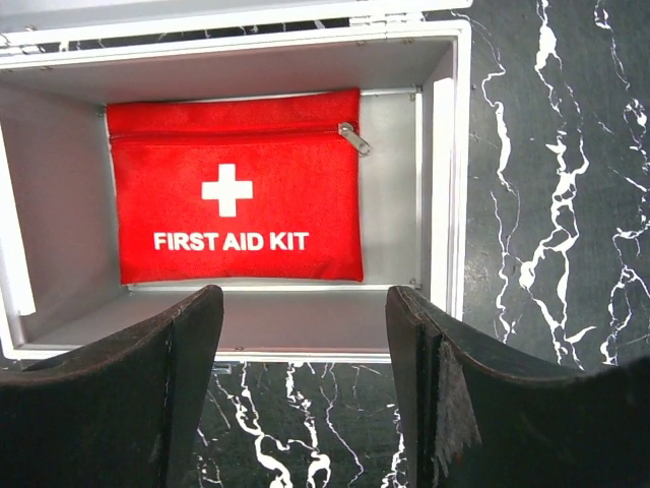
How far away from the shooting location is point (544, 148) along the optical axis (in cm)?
28.5

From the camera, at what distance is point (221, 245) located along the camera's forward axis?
28.5cm

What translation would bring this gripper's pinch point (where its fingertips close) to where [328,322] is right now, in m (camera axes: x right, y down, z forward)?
(0.010, 0.030, 0.099)

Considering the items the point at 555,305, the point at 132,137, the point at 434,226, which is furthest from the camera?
the point at 555,305

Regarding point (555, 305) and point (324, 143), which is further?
point (555, 305)

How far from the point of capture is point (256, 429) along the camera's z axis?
1.158ft

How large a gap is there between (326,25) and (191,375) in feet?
0.50

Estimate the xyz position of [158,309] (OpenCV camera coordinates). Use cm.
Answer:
(-12.2, 4.5, 29.1)

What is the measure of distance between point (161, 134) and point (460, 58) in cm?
20.6

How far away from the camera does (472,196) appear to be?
296mm

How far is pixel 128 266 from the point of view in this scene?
0.30 metres

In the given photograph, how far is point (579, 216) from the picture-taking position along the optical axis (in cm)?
29.1

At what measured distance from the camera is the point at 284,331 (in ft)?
0.77

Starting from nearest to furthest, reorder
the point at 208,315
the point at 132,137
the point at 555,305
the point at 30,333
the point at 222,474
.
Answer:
the point at 208,315 → the point at 30,333 → the point at 132,137 → the point at 555,305 → the point at 222,474

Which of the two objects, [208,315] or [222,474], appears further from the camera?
[222,474]

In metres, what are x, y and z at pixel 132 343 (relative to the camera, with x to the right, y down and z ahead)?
(-0.042, 0.021, 0.087)

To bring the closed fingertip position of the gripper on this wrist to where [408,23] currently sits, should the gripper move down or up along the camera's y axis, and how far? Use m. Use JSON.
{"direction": "up", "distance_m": 0.113}

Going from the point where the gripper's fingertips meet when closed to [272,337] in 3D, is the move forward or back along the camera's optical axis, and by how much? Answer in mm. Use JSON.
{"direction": "forward", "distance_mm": 79}

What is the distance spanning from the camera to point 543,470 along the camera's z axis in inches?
2.13

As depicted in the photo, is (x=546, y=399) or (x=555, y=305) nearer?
(x=546, y=399)

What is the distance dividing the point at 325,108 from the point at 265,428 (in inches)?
10.71

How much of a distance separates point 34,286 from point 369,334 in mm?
196

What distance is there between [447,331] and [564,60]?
269mm

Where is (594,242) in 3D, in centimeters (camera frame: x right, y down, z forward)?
(19.9, -0.4, 29.3)

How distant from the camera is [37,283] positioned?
9.15 inches

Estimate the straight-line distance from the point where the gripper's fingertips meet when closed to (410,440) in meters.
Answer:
0.06
